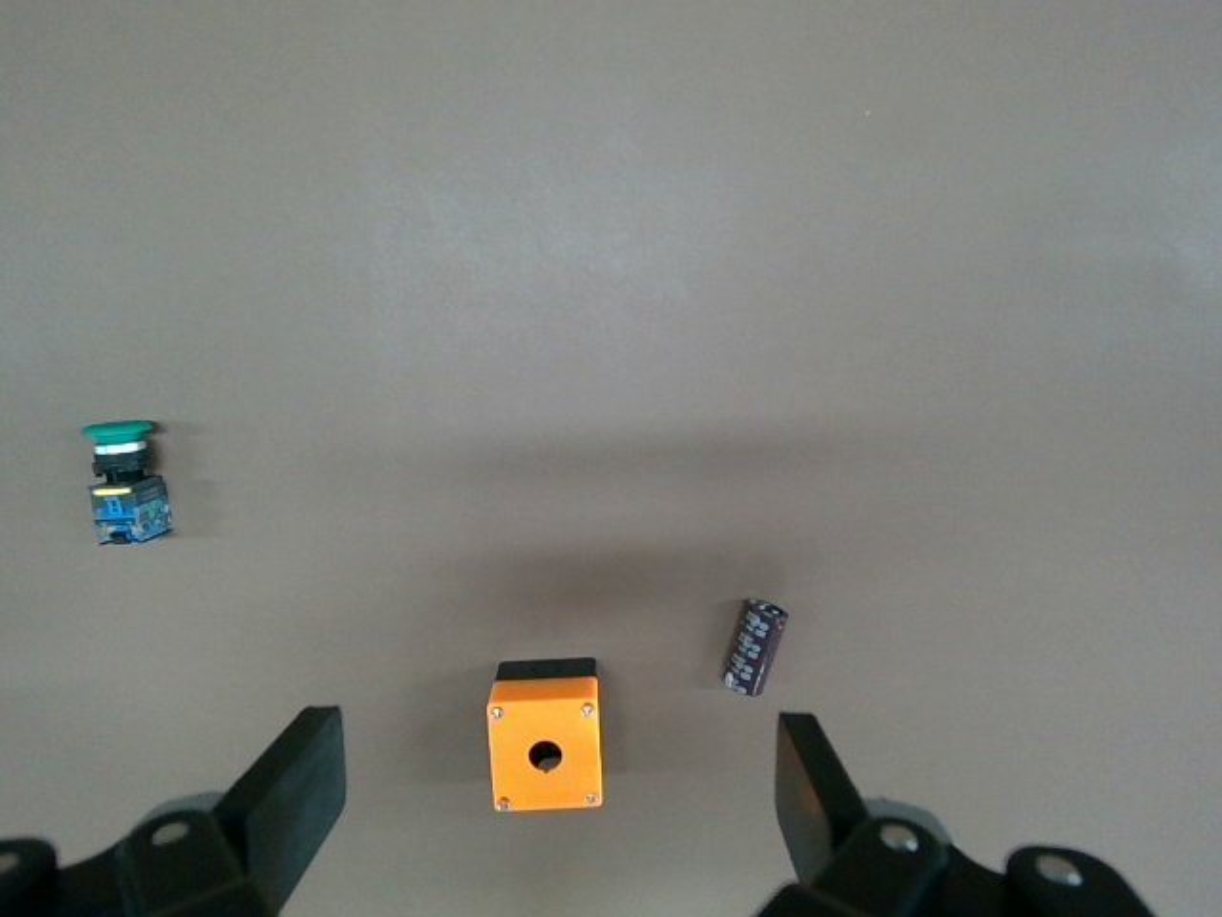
Tell me the width of the orange box at (x=545, y=746) in the real world. Measure in meters. No need to be exact. Leave out the unit. 0.07
Estimate the camera's range to the orange box at (x=545, y=746). Measure in meters. No need to be exact. Leave out the unit. 0.50
